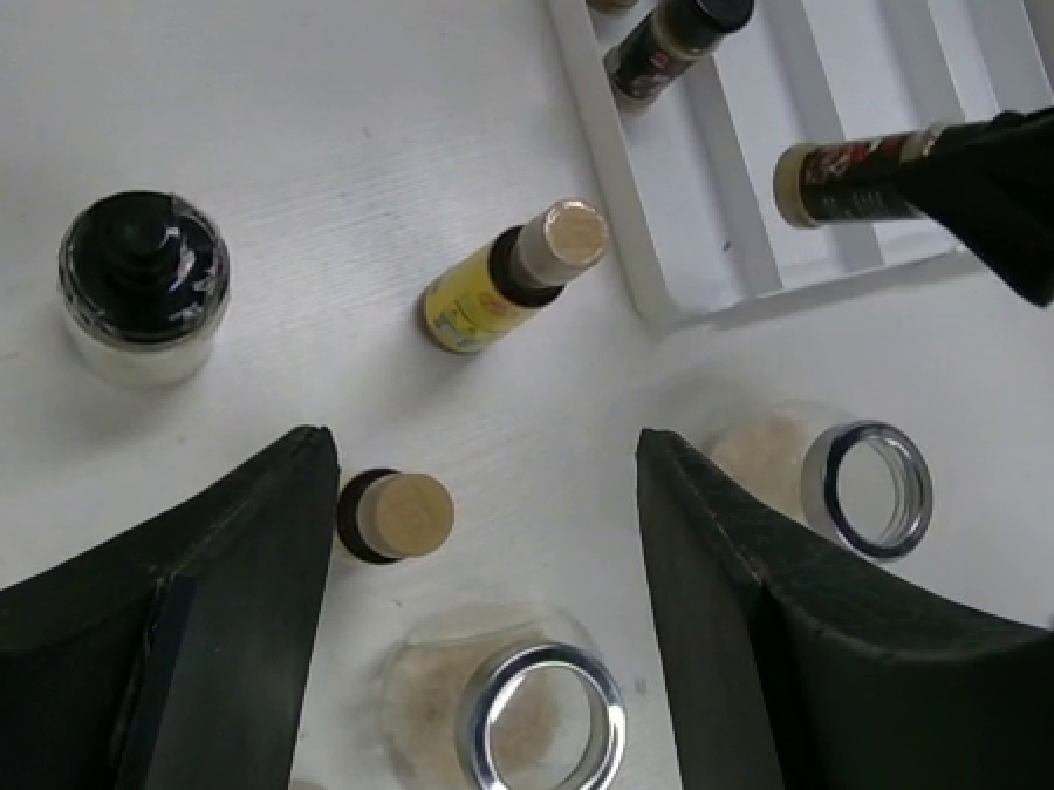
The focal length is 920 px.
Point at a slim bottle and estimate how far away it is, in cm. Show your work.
Position in the image: (511, 275)
Endpoints: (493, 242), (539, 309)
Size in pixels = √((539 - 493)² + (309 - 242)²) = 81 px
True size ≈ 3.4 cm
Depth = focal length × true size / size in pixels = 920 × 3.4 / 81 = 38.6 cm
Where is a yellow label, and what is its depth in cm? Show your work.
Position in the image: (464, 315)
Endpoints: (445, 272), (494, 338)
Size in pixels = √((494 - 445)² + (338 - 272)²) = 82 px
True size ≈ 4.0 cm
Depth = focal length × true size / size in pixels = 920 × 4.0 / 82 = 44.9 cm
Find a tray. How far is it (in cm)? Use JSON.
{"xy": [893, 26], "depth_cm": 63.6}
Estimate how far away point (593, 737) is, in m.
0.37
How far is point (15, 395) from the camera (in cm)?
40.2
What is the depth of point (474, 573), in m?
0.46
